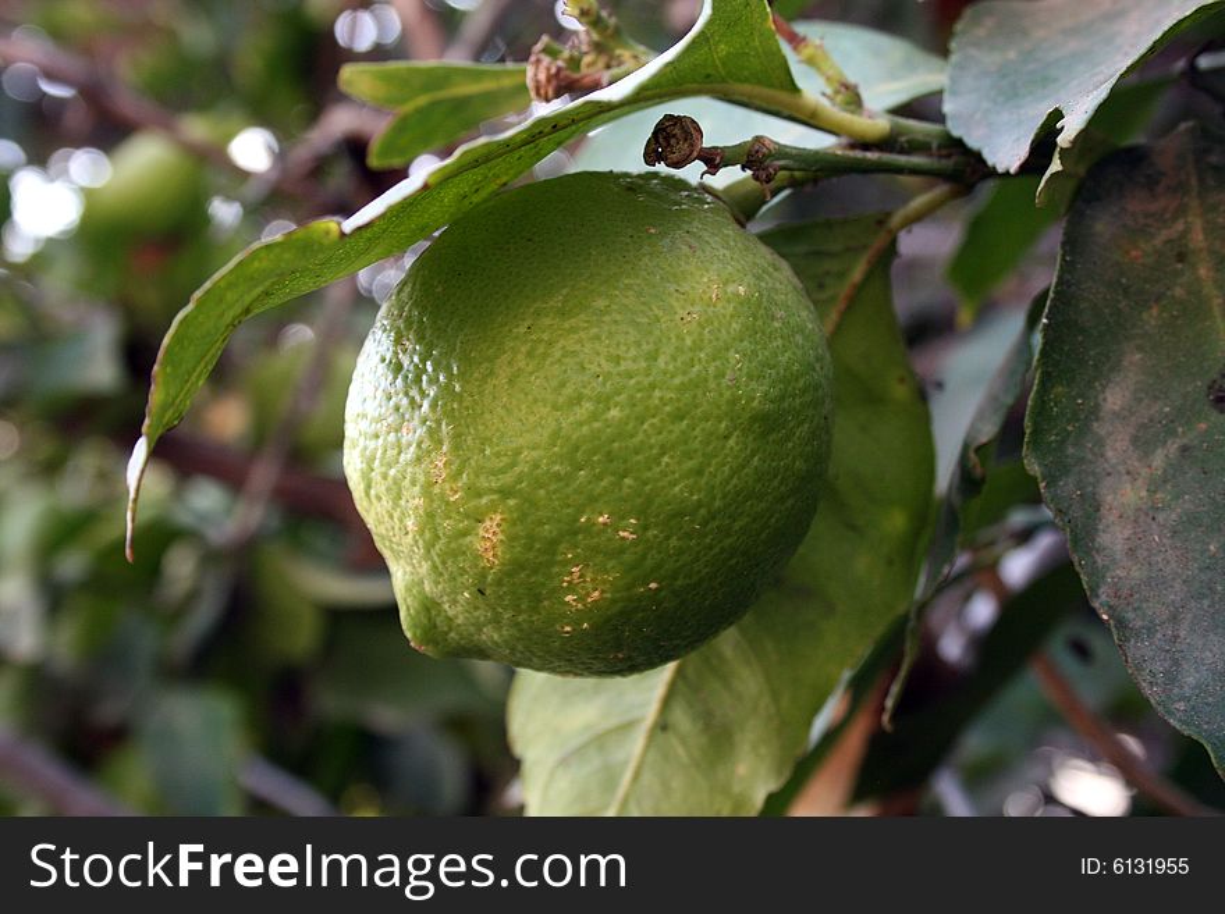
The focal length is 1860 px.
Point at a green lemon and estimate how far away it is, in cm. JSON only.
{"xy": [590, 427], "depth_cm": 22.4}
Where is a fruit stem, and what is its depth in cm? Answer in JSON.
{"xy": [783, 156], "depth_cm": 23.8}
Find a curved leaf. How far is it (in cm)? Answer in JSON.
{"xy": [788, 630], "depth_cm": 27.5}
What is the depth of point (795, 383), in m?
0.23
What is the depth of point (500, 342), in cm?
22.5
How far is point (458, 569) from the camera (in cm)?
22.8
